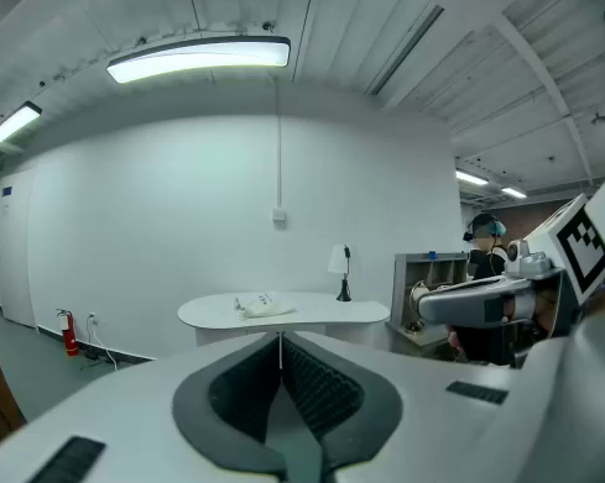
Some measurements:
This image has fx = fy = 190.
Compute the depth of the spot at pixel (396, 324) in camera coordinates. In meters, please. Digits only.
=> 1.466
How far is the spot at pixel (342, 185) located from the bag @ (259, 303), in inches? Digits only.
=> 42.5
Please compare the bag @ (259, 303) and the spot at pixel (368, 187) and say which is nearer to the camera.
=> bag @ (259, 303)
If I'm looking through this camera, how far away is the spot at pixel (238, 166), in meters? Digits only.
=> 1.303
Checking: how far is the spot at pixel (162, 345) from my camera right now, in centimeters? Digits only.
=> 115.3
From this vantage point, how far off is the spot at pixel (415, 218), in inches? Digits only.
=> 62.8
